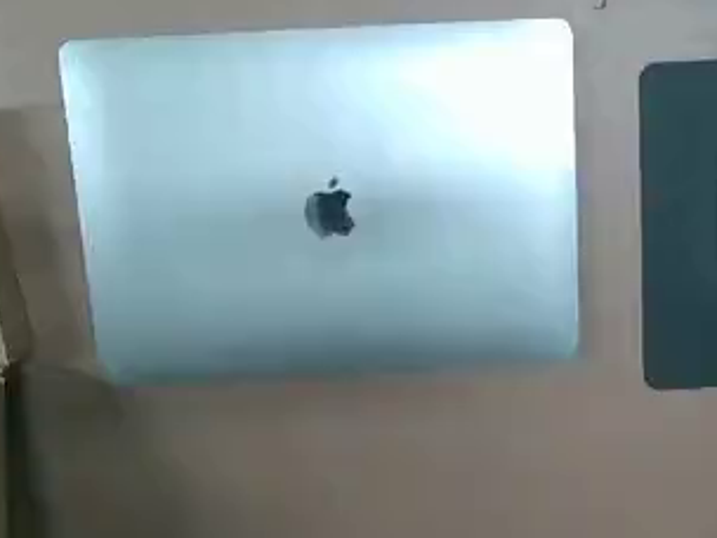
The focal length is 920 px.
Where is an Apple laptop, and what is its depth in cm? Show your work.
Pixel: (345, 199)
Edges: (81, 213), (574, 188)
Size in the image = sqrt((574 - 81)**2 + (213 - 188)**2) = 494 px
Real size ~ 30.4 cm
Depth = focal length * real size / size in the image = 920 * 30.4 / 494 = 56.6 cm
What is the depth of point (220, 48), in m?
0.542
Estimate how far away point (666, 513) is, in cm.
61.5
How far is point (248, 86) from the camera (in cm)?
54.7
